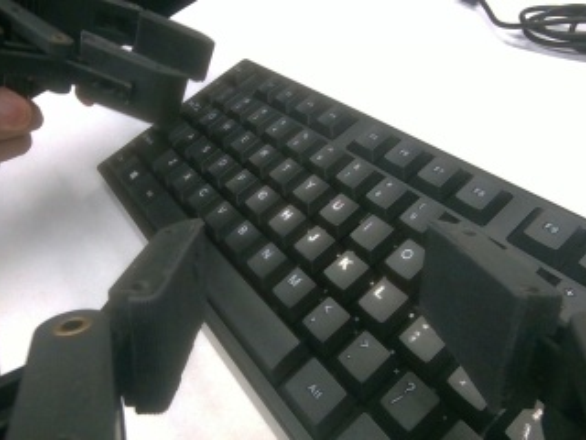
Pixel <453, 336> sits 88 mm from the camera.
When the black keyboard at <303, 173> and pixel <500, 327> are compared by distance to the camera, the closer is pixel <500, 327>.
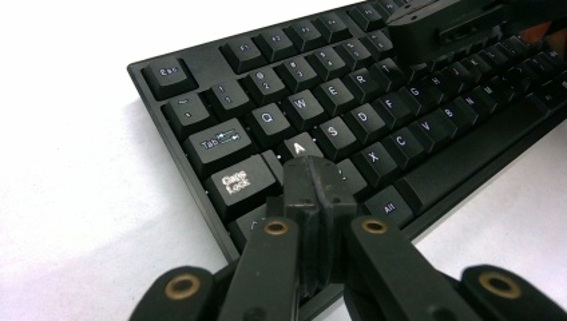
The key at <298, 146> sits 123 mm from the camera.
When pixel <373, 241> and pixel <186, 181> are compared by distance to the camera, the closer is pixel <373, 241>.
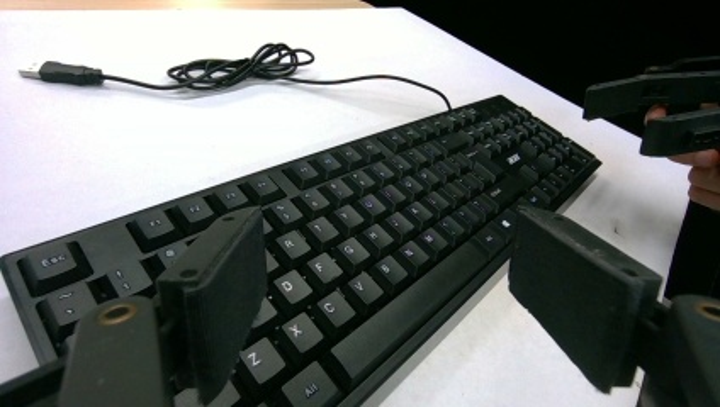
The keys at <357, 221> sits 202 mm from the camera.
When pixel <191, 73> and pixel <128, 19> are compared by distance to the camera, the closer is pixel <191, 73>.
